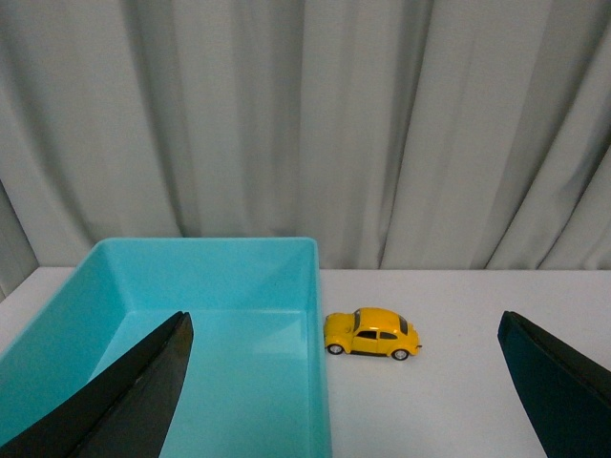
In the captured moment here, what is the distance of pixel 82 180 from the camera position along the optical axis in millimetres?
481

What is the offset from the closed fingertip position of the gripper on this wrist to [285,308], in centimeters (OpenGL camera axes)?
(-3.3, -7.1, -37.1)

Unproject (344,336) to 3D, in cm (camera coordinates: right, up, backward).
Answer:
(4.1, -10.8, -40.4)

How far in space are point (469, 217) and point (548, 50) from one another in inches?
7.98

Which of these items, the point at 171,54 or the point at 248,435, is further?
the point at 171,54

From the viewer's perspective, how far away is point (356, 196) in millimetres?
474

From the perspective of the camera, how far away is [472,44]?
372mm

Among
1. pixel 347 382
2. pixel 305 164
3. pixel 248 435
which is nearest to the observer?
pixel 248 435

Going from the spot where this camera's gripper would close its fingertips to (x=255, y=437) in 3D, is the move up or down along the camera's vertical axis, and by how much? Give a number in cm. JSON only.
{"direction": "down", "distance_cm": 15.9}

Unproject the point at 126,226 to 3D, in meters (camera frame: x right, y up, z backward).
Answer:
(-0.237, 0.010, -0.503)

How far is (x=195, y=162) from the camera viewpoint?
450mm

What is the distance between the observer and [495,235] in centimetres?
53.1

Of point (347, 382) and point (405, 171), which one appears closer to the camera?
point (347, 382)

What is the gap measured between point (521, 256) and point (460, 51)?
320mm

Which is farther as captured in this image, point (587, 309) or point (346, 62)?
point (587, 309)

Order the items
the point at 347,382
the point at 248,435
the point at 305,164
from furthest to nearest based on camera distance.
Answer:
the point at 305,164 → the point at 347,382 → the point at 248,435

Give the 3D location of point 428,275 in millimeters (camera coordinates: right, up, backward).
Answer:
(176, -58, -546)

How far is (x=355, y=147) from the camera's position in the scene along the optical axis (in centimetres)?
43.4

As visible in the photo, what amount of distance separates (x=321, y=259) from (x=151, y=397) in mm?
467

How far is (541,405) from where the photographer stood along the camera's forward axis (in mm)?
85

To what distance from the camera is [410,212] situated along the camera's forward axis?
48.8 cm

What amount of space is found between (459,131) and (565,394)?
393mm

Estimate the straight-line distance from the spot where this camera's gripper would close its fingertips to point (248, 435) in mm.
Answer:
290

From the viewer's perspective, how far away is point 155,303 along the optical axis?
1.530ft

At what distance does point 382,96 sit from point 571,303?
374 mm

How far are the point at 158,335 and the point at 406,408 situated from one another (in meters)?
0.341

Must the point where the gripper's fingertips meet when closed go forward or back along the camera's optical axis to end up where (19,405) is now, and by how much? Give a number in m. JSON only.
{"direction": "forward", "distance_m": 0.192}
